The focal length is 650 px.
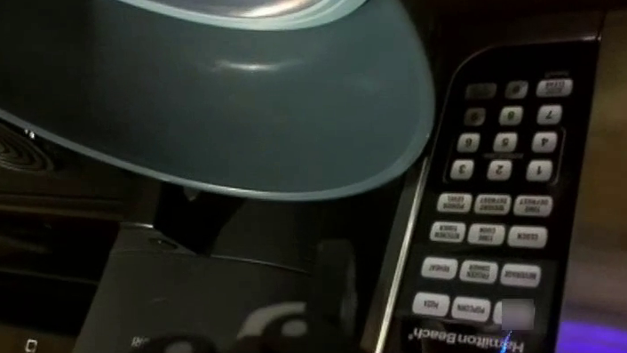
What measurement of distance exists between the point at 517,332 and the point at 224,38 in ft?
0.834

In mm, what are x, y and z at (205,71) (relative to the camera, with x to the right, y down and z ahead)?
(-64, -64, 417)

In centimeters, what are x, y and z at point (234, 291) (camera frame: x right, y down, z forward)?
(-5.0, 7.5, 43.3)

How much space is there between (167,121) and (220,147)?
0.038 metres

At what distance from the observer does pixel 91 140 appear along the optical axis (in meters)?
0.423

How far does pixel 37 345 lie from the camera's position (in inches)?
28.50

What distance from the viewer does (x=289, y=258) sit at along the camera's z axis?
42.4cm

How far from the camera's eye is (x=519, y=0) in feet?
1.192

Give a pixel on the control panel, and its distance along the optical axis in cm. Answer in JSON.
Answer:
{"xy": [502, 188], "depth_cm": 28.6}

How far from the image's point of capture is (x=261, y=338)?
11.5 cm

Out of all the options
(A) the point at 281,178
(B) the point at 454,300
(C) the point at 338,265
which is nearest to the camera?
(C) the point at 338,265

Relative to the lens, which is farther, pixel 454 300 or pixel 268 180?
pixel 268 180

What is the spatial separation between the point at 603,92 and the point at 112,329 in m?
0.363

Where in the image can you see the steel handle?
[626,173]

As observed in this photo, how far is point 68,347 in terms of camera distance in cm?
69.9

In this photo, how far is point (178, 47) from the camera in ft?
1.374

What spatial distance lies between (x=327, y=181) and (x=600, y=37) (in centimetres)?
16.2

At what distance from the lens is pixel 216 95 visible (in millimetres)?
416

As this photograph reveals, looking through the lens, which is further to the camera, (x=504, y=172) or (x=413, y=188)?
(x=413, y=188)
